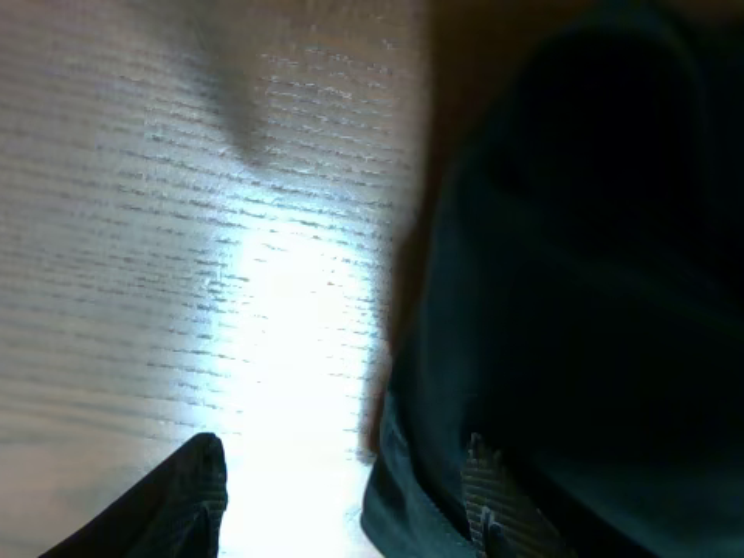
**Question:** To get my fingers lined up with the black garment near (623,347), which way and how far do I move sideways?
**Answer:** right: 6.8 centimeters

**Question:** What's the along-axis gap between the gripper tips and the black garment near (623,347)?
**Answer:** 3.1 centimeters

